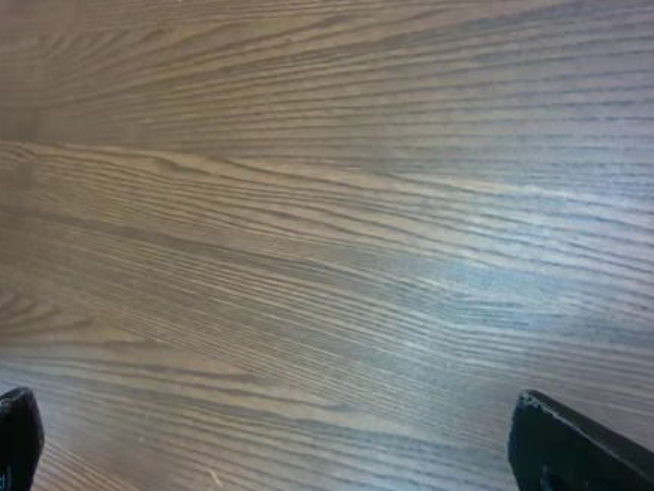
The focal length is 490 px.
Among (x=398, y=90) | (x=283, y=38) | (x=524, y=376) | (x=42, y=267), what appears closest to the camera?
(x=524, y=376)

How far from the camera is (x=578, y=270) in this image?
299 millimetres

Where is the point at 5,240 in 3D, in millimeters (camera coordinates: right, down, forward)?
(-350, -6, 491)

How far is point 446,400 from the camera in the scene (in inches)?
12.42

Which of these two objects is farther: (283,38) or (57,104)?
(57,104)

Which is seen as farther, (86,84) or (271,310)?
(86,84)

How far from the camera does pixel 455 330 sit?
31.9 cm

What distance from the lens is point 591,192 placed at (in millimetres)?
301

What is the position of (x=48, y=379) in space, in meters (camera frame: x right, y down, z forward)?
(-0.269, 0.130, 0.443)

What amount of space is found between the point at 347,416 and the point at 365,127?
20.4 cm

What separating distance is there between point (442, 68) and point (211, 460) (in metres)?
0.335

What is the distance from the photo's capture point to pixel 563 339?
11.71 inches

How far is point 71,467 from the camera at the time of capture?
419 millimetres

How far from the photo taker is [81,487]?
412 mm

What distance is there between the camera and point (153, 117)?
1.421 feet

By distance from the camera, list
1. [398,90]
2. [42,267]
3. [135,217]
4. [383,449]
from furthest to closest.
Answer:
[42,267]
[135,217]
[398,90]
[383,449]

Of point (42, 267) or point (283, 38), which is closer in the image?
point (283, 38)

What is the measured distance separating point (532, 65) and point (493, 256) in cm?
12.5

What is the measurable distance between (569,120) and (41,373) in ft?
1.613

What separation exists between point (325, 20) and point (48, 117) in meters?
0.319

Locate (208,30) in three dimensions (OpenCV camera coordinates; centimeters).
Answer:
(-10.6, -19.3, 42.2)

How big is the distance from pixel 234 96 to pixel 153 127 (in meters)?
0.088

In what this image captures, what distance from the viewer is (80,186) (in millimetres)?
459
